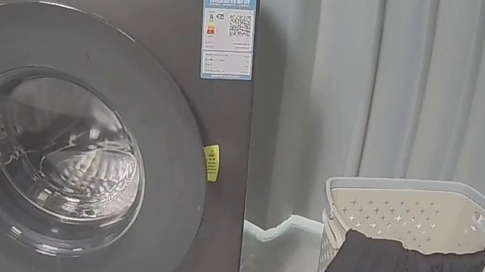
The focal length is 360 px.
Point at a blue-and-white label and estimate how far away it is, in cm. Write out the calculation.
Pixel: (227, 15)
Opposite edges: (201, 35), (253, 38)
Size in pixels = sqrt((253 - 201)^2 + (38 - 35)^2) = 52 px
Physical size: about 6.8 cm
Distance = focal length * physical size / size in pixels = 360 * 6.8 / 52 = 47.1 cm
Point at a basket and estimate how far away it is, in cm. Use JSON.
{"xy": [427, 216], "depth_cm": 80.0}
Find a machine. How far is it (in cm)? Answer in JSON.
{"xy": [70, 45], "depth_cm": 42.9}
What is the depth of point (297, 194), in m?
1.214
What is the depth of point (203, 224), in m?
0.550
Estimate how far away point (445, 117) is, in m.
1.091
